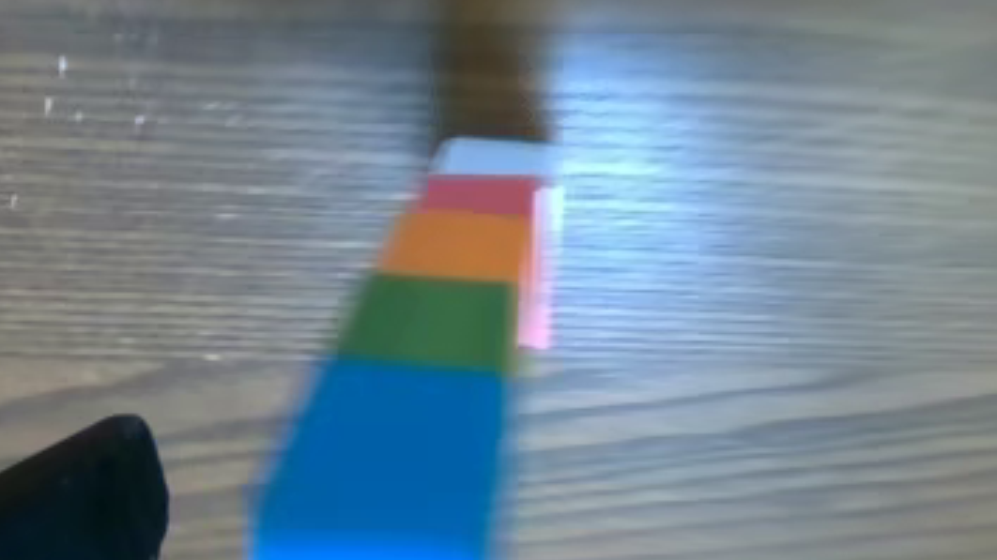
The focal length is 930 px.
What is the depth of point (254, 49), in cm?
20.6
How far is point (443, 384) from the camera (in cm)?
12.0
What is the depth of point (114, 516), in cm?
8.9
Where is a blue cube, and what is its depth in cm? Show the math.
Pixel: (378, 502)
Edge pixels: (256, 514), (492, 529)
Size in pixels = sqrt((492 - 256)^2 + (529 - 514)^2) = 236 px
Actual size ≈ 2.6 cm
Distance from the camera = focal length * actual size / size in pixels = 930 * 2.6 / 236 = 10.2 cm
